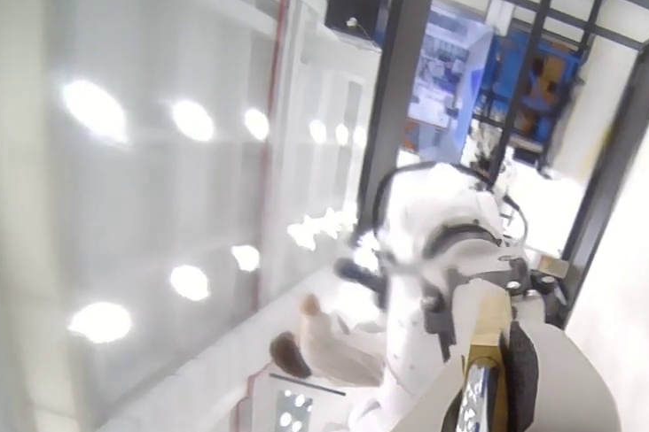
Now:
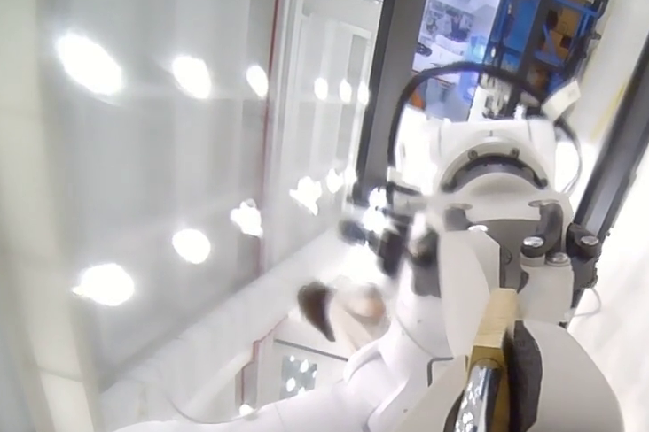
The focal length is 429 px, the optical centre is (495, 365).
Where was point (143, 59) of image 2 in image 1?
[146, 104]
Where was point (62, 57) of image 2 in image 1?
[67, 100]
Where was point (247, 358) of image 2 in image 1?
[242, 394]
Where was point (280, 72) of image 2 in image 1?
[279, 116]
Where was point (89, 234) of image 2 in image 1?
[88, 272]
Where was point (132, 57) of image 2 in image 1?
[136, 102]
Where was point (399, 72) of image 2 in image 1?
[396, 116]
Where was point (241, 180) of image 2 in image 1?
[239, 218]
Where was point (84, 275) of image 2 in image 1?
[81, 313]
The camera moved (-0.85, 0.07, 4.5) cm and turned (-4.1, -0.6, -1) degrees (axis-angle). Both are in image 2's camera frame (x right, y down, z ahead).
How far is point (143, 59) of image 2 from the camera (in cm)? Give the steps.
Same point in image 1: (146, 104)
Lens distortion: too large to triangulate
Depth by eye ≈ 319.3 cm
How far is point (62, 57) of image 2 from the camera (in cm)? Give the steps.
Same point in image 1: (67, 100)
Lens distortion: too large to triangulate
Depth by eye ≈ 266.6 cm
